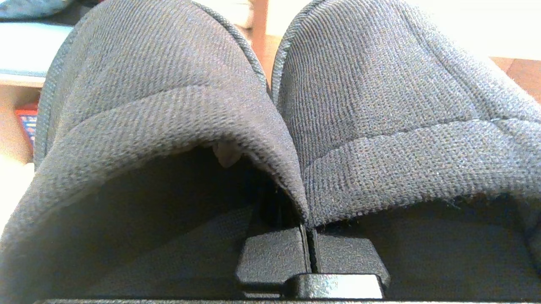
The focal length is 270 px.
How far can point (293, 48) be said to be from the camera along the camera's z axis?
0.13 meters

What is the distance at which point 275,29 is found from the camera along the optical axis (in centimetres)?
67.1

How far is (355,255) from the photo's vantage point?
0.08 metres

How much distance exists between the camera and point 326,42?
0.12 meters
